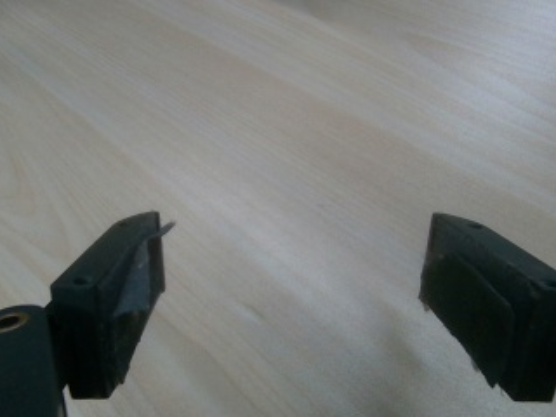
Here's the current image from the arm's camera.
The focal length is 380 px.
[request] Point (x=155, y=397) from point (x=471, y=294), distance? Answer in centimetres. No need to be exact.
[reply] 10
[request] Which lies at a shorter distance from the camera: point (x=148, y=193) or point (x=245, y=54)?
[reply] point (x=148, y=193)
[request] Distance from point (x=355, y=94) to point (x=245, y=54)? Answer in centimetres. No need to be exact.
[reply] 7
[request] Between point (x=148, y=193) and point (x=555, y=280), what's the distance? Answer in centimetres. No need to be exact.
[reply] 14
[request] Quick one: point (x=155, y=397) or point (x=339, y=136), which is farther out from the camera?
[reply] point (x=339, y=136)
